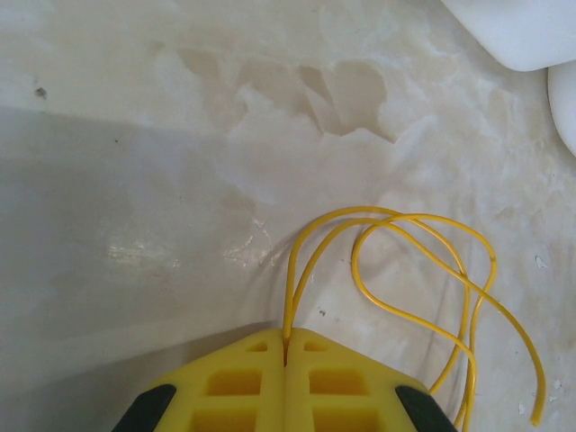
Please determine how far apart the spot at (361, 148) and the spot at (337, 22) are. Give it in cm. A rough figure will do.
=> 4cm
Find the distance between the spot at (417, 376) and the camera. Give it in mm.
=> 130mm
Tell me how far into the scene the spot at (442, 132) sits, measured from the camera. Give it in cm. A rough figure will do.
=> 15cm
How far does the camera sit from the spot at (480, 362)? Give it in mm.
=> 156mm
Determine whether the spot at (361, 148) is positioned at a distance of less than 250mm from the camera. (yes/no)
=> yes
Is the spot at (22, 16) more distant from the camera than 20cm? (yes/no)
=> no
